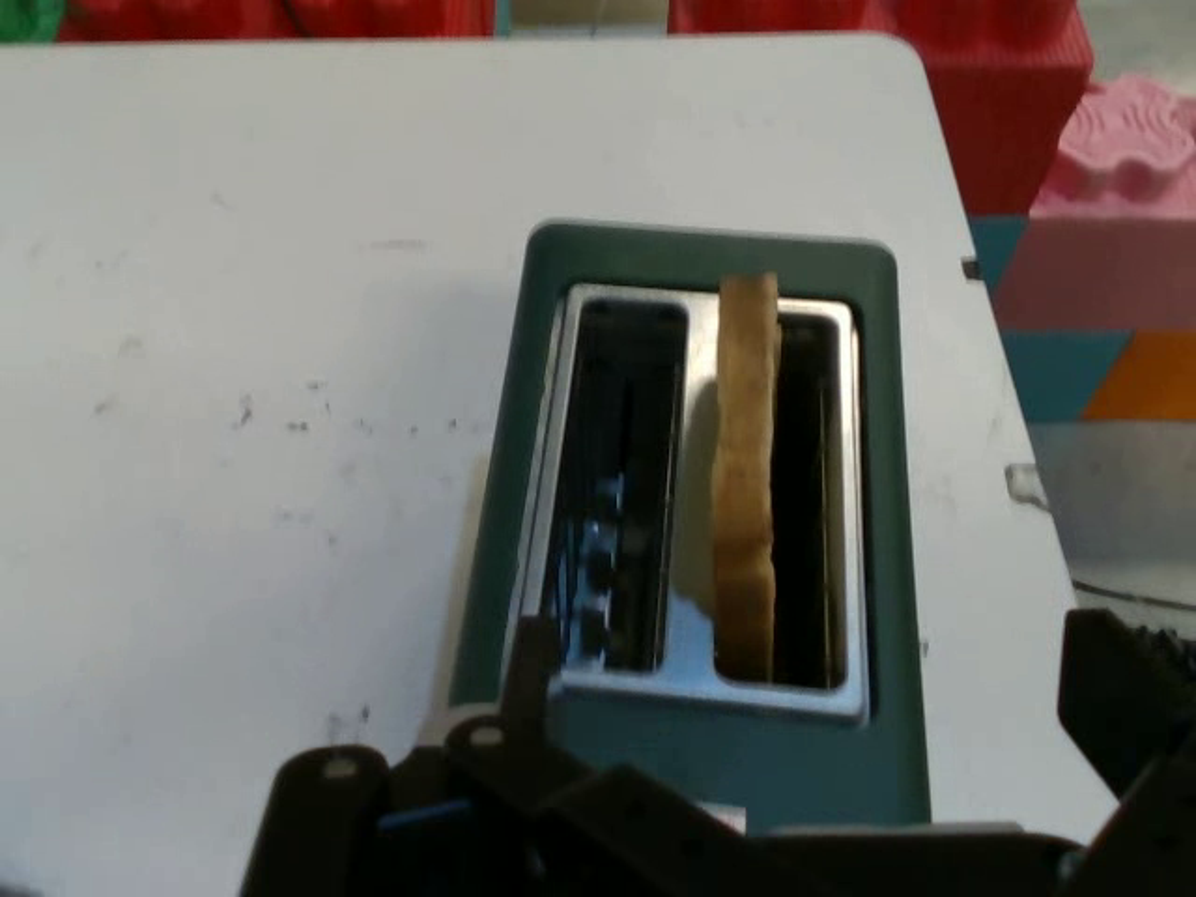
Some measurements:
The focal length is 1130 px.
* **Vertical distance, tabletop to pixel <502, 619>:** 15.9 cm
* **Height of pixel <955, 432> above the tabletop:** 0.0 cm
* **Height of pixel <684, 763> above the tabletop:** 16.1 cm
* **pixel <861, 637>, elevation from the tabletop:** 15.9 cm
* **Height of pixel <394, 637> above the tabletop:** 0.0 cm
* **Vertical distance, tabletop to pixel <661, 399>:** 11.1 cm
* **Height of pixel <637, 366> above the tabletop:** 12.7 cm
